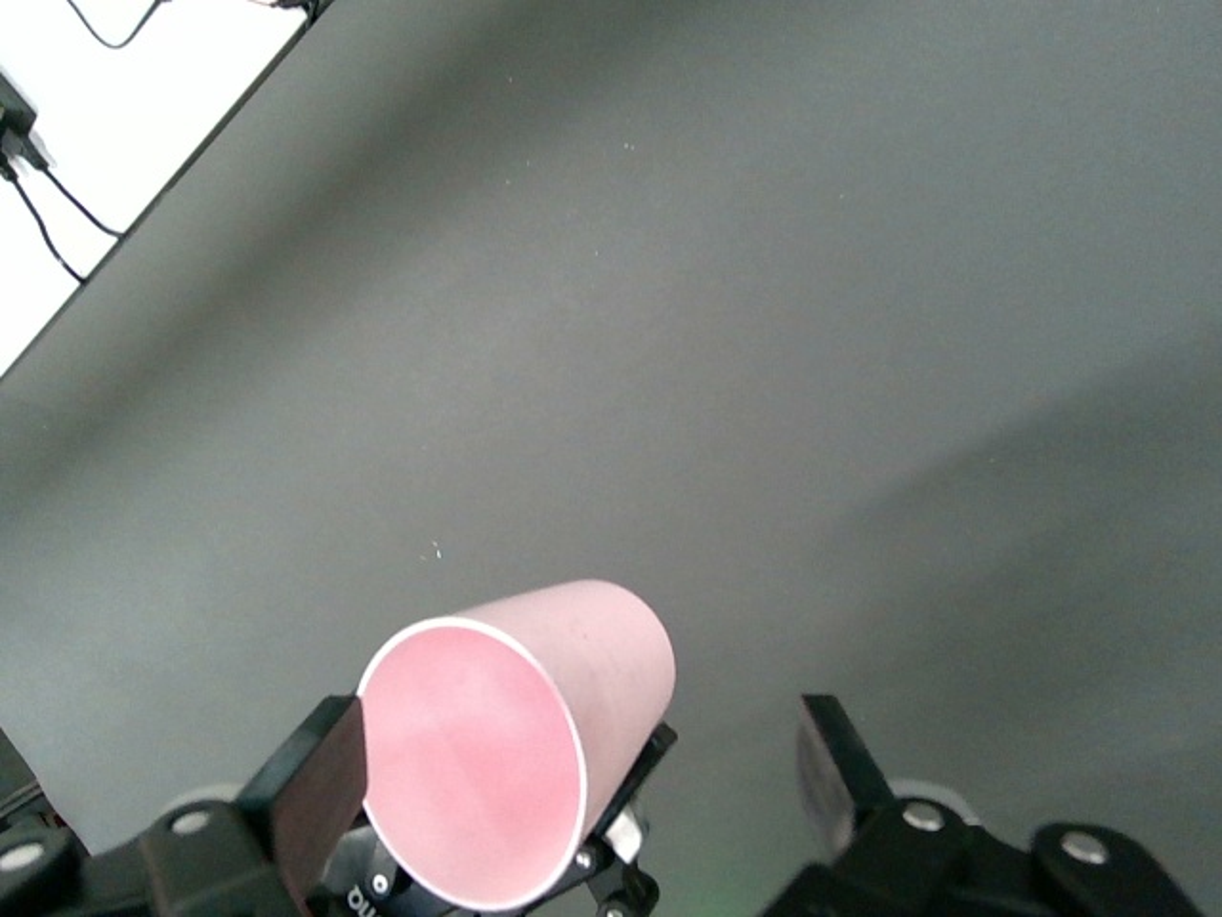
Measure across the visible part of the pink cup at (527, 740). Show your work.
Physical size ≈ 6.9 cm
Edges: (382, 649), (612, 793)
Size in the image = √((612 − 382)² + (793 − 649)²) = 271 px
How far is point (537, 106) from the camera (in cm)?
56.5
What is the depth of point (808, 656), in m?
0.607
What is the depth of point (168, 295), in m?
0.720
